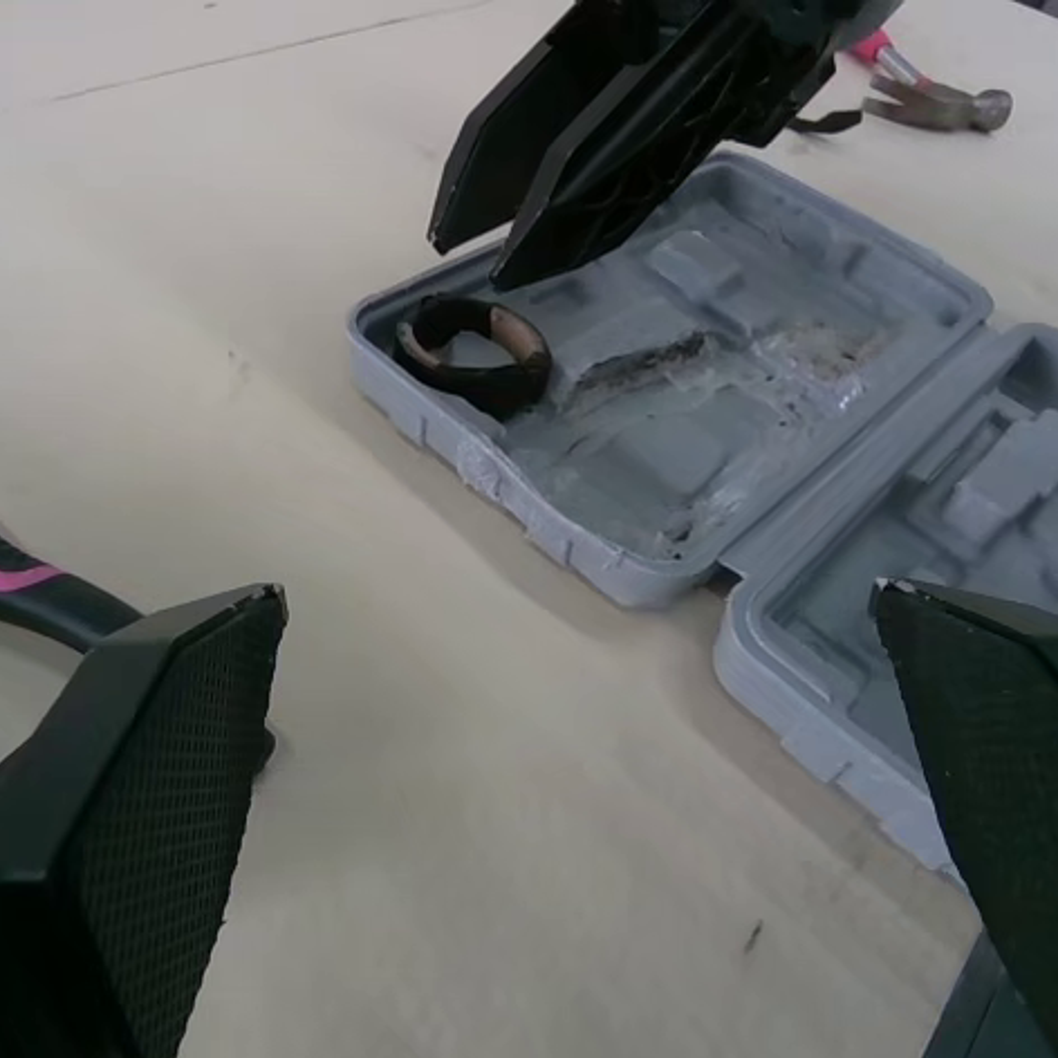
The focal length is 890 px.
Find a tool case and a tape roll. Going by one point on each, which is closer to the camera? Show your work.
Tool case: pixel (738, 393), depth ≈ 26.7 cm
Tape roll: pixel (476, 377), depth ≈ 23.7 cm
Comparison: 23.7 < 26.7
Closer: tape roll
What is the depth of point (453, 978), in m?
0.16
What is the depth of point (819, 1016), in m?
0.16
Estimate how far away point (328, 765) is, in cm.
18.4
